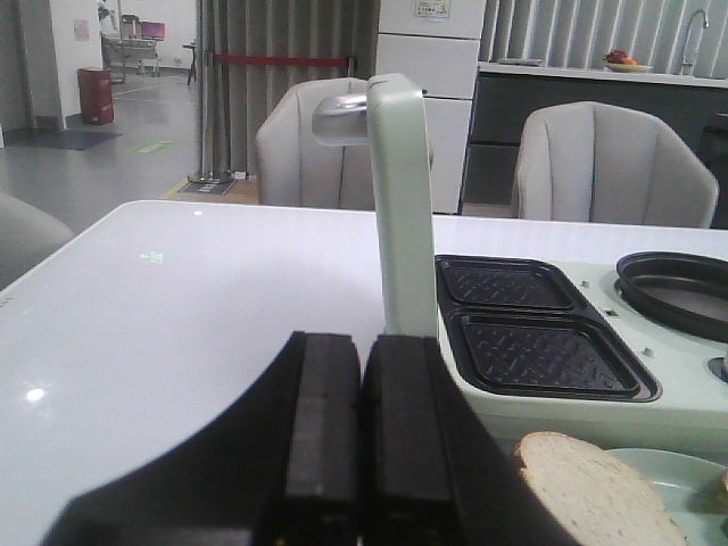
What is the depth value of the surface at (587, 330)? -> Around 46.0 centimetres.
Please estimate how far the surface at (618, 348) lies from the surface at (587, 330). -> Around 3.1 centimetres.
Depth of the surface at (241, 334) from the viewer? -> Around 53.0 centimetres.
